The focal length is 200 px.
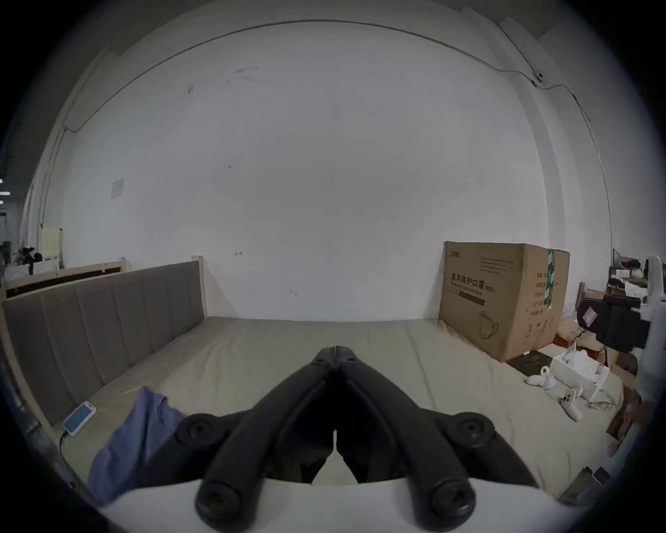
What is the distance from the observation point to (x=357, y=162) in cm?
103.9

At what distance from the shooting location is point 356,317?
1.142 m

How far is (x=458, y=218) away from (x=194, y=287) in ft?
5.511

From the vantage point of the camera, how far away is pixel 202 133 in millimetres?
962

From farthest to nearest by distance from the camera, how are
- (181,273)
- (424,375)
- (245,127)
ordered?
(245,127) → (181,273) → (424,375)

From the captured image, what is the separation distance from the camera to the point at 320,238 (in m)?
1.087

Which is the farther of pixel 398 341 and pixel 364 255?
pixel 364 255

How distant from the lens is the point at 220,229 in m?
1.055

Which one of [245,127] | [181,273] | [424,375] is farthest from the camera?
[245,127]

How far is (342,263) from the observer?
1107mm

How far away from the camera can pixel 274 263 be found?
42.97 inches

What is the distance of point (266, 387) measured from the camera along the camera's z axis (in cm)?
52.5

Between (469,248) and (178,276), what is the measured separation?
1524 millimetres

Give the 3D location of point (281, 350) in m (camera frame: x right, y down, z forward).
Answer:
(-0.220, 0.351, 0.773)

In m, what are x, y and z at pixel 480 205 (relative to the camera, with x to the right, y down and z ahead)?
(1.013, -0.430, 1.075)

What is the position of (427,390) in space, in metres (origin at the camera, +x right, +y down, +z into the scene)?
(0.299, 0.390, 0.500)

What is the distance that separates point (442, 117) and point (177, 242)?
201.6cm

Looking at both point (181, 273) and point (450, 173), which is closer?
point (181, 273)

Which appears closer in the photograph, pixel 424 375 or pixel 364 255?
pixel 424 375

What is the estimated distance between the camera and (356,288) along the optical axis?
112.5 centimetres

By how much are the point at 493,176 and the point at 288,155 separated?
144.2 centimetres

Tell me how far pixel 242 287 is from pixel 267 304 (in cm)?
18.1

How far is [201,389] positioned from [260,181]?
1060 millimetres
